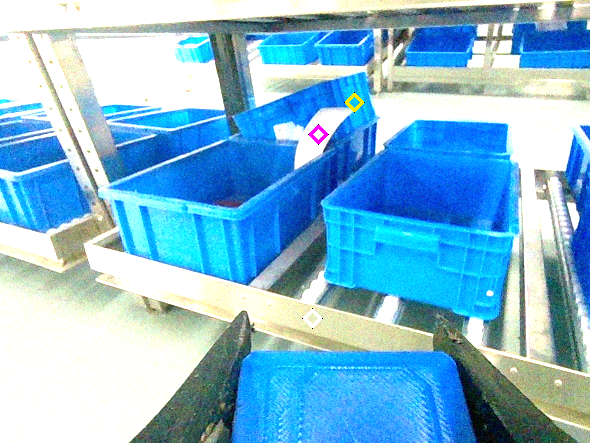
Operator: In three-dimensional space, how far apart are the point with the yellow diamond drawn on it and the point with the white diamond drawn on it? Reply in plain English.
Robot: The distance is about 82.3 centimetres.
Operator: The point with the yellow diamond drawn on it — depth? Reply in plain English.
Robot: I'd estimate 129.2 centimetres.
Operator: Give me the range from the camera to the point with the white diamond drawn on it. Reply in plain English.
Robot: It's 70.2 centimetres away.
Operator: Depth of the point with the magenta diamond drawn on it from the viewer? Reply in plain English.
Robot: Approximately 106.4 centimetres.
